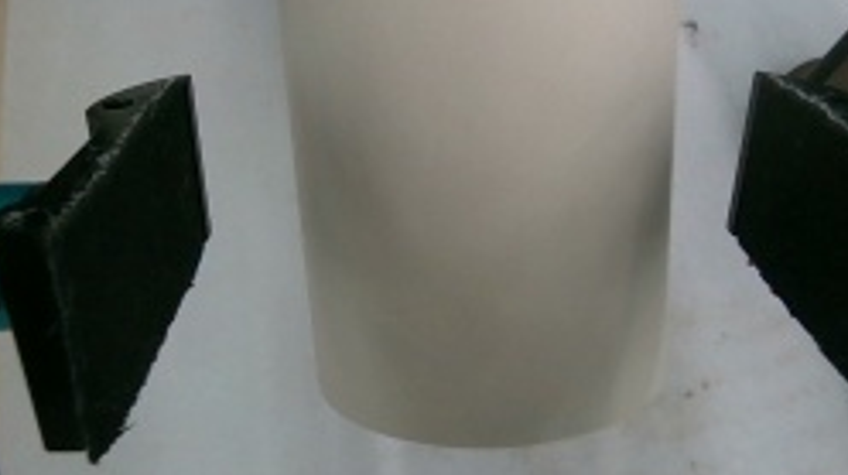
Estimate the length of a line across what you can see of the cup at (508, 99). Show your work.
Physical span ≈ 5.2 cm
Edge pixels: (292, 99), (675, 99)
Span in pixels = 675 - 292 = 383 px
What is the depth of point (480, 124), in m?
0.091
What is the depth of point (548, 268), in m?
0.081
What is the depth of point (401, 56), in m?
0.092
